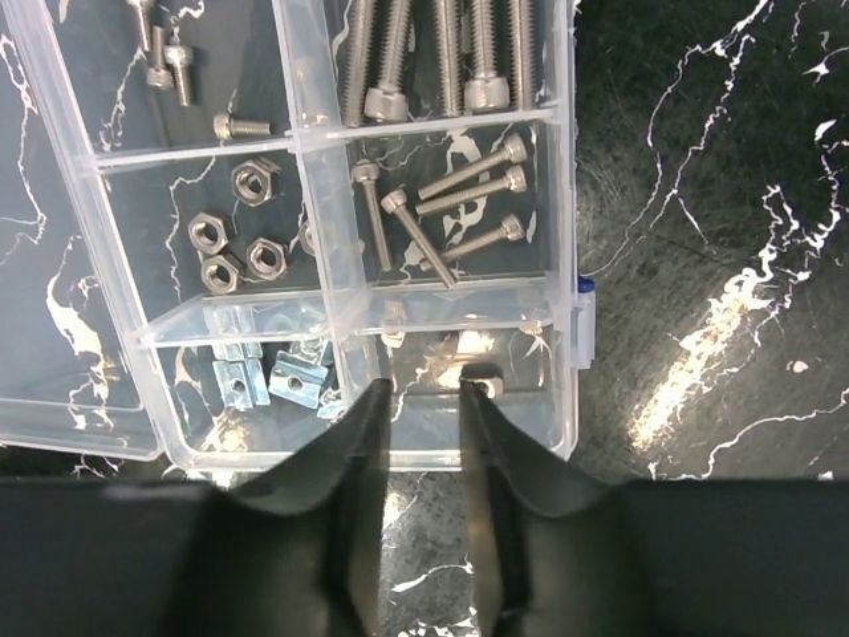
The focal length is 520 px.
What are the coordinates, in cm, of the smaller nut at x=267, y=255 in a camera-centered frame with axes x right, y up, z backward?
(-5.7, 2.4, -18.1)
